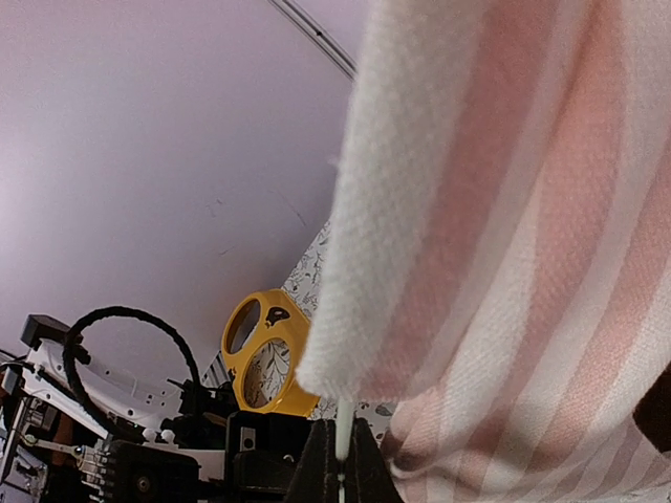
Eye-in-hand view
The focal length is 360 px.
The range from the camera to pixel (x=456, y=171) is 65 mm.
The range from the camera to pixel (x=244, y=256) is 785 mm.
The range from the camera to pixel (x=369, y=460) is 70 mm.
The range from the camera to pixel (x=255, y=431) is 189 mm.
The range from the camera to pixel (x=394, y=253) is 66 mm.
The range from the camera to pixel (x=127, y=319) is 683 mm.
